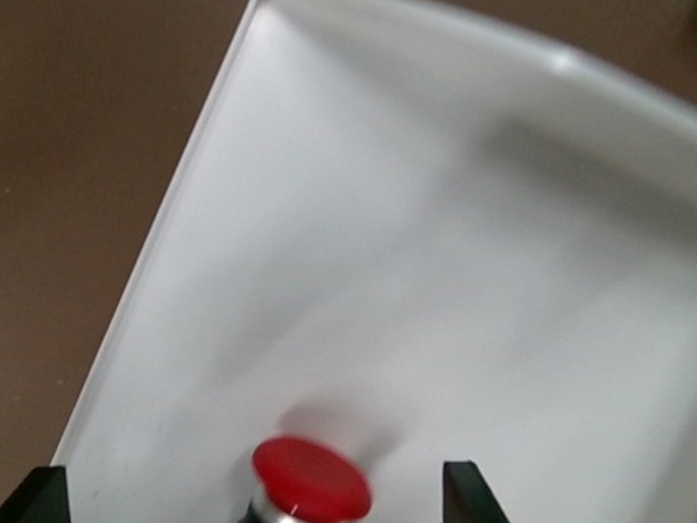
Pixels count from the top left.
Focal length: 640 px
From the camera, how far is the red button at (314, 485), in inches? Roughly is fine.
Approximately 7 inches.

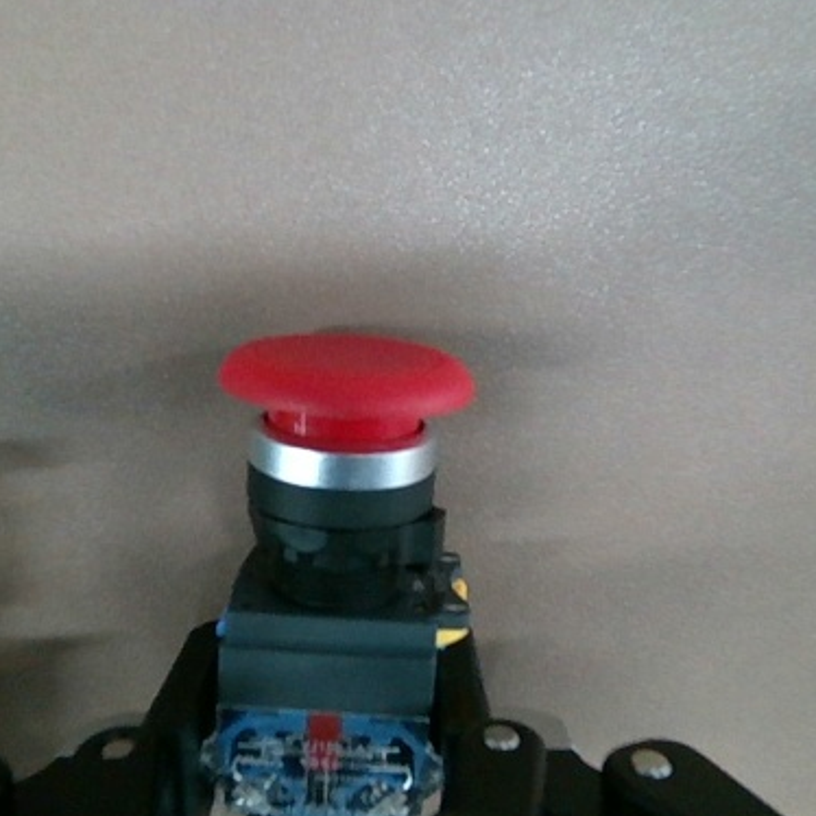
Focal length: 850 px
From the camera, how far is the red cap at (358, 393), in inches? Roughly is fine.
Approximately 5 inches.

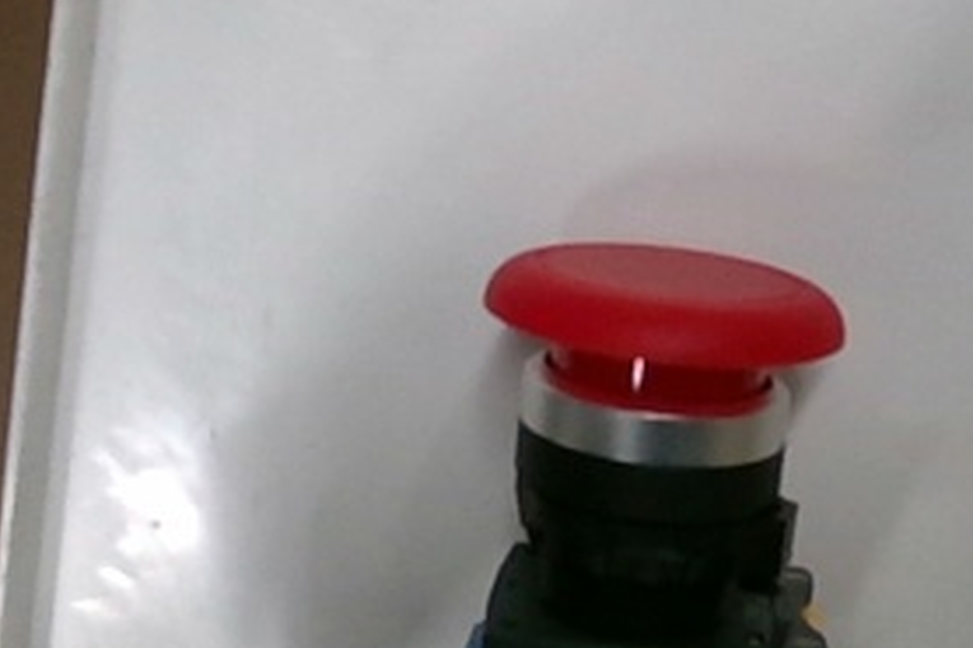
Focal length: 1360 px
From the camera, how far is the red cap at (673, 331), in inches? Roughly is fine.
Approximately 5 inches.

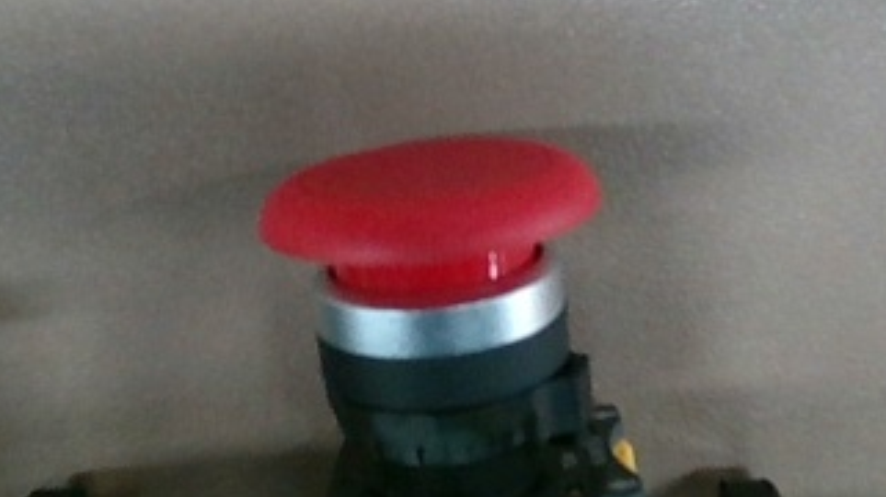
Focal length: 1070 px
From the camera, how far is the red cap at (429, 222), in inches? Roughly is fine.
Approximately 5 inches.

